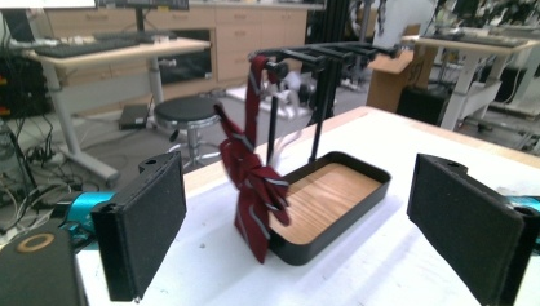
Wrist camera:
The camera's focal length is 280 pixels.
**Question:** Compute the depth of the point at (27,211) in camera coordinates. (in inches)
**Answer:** It's roughly 47.6 inches from the lens.

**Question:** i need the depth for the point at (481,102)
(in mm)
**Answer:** The depth is 2058 millimeters.

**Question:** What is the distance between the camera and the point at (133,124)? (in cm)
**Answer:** 204.2 centimeters from the camera.

